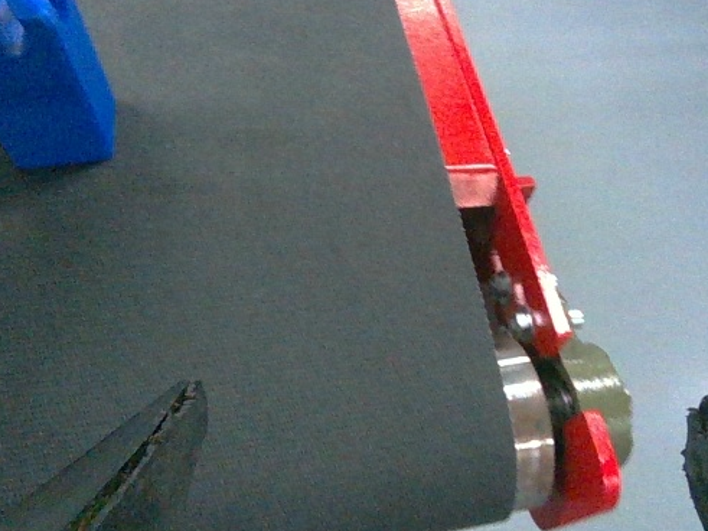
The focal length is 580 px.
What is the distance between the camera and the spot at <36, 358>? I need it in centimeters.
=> 24.6
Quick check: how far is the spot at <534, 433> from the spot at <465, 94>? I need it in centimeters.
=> 19.9
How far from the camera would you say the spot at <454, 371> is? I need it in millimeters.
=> 255
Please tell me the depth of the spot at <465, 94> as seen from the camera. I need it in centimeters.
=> 34.2
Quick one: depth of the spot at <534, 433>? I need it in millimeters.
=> 257
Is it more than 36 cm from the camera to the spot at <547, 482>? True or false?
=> false
